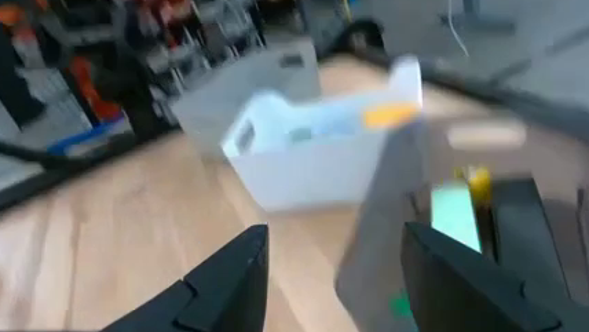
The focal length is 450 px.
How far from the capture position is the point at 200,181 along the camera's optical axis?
1.895 feet

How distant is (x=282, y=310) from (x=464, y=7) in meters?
3.188

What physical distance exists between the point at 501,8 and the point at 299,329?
11.203 feet

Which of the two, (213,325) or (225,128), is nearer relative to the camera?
(213,325)

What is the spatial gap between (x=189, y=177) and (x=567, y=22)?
9.354 feet

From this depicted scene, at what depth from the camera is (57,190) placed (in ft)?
2.340

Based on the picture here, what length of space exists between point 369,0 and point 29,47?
4406 millimetres

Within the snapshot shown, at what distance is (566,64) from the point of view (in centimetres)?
226.9

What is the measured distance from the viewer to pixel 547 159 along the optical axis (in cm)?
32.9

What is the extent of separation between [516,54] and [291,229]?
2.547m

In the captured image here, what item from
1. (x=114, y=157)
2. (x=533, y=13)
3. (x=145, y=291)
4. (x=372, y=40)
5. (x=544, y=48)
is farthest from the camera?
(x=533, y=13)

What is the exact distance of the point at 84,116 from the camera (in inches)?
106.96

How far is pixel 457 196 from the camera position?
32.6 cm

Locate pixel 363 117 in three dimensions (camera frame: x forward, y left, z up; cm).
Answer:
(47.3, -7.3, 5.1)

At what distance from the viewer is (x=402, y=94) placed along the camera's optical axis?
0.486 m

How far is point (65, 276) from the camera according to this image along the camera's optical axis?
1.609ft

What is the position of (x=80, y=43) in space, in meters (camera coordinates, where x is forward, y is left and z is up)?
(0.538, 0.262, 0.150)

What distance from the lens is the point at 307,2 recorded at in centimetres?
261.7

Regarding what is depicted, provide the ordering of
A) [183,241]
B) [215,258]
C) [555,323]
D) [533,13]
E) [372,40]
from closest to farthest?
[555,323], [215,258], [183,241], [372,40], [533,13]

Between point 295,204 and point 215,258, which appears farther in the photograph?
point 295,204

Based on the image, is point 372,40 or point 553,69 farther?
point 553,69

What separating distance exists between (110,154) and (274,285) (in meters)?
0.479

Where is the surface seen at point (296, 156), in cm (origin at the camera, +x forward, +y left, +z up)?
(41.0, -0.2, 0.9)
